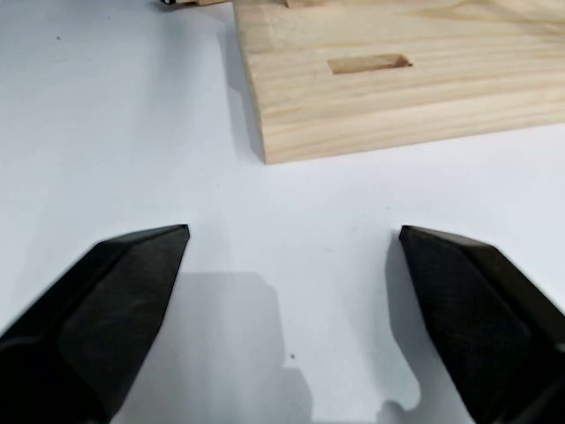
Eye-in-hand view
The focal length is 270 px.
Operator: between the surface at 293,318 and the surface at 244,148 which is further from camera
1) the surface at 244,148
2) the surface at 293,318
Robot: 1
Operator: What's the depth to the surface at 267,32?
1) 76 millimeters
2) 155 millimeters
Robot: 2
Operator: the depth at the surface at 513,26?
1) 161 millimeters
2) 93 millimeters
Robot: 1
